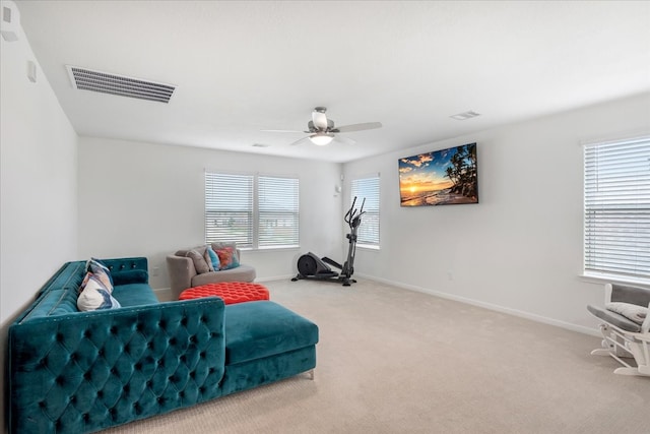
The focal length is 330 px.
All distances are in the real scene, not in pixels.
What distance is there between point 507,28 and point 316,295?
14.4ft

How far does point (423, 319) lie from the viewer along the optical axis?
13.8 feet

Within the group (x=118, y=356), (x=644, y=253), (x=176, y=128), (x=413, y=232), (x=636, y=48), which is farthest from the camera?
(x=413, y=232)

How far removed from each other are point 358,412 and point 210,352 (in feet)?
3.59

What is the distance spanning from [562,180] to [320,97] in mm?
3056

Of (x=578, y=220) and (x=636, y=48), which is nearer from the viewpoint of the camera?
(x=636, y=48)

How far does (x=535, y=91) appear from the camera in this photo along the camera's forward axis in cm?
323

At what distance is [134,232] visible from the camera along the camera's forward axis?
209 inches

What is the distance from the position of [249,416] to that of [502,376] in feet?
6.74

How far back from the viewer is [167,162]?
18.3 feet

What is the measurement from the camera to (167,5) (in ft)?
6.17

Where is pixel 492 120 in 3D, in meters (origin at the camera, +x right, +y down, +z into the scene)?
(2.17, -1.25, 4.22)

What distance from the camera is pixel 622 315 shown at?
9.55ft

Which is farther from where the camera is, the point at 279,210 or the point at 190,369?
the point at 279,210

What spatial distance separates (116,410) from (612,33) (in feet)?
13.2

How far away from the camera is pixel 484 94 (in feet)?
10.8

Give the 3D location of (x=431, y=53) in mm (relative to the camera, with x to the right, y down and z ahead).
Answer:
(800, -1233, 2451)

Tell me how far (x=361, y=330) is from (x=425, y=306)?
4.78ft

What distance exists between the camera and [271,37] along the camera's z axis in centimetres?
223

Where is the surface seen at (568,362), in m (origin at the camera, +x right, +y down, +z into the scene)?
(2.23, 1.33, 2.98)

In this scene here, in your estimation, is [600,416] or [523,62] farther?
[523,62]

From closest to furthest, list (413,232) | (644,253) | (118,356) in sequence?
(118,356), (644,253), (413,232)

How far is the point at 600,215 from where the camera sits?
12.0 feet
